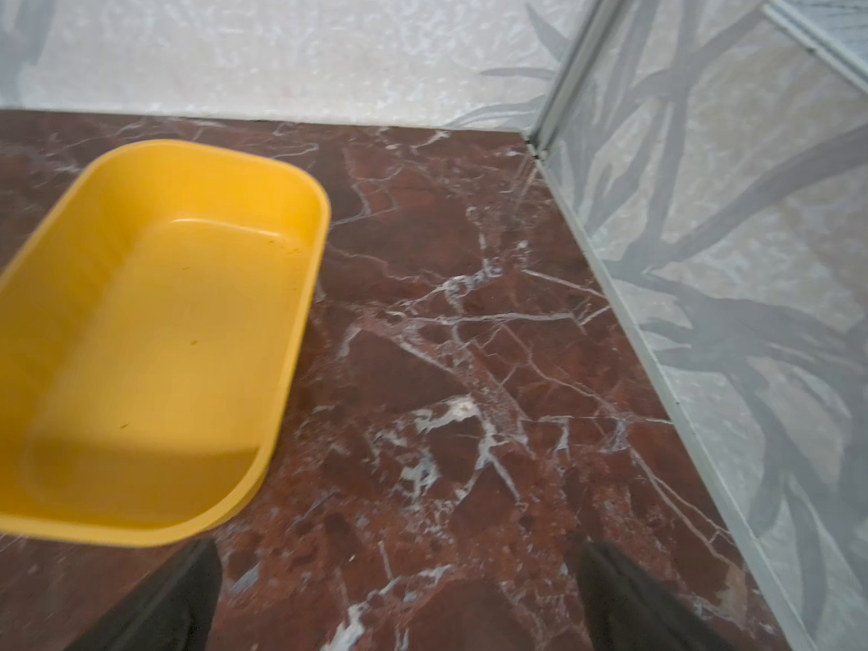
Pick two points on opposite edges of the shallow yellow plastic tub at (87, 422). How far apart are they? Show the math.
Actual span ≈ 24.8 cm
Edge pixels: (59, 538), (156, 140)
Span in the image = √((156 - 59)² + (538 - 140)²) = 410 px
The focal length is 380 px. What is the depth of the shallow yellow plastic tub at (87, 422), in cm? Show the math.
Distance from the camera = focal length × actual span / span in the image = 380 × 24.8 / 410 = 23.0 cm
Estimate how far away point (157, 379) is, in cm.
25.4
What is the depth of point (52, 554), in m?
0.206
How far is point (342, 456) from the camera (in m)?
0.257
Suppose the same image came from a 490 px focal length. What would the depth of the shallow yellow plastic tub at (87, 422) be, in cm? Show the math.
Distance from the camera = focal length × actual span / span in the image = 490 × 24.8 / 410 = 29.6 cm
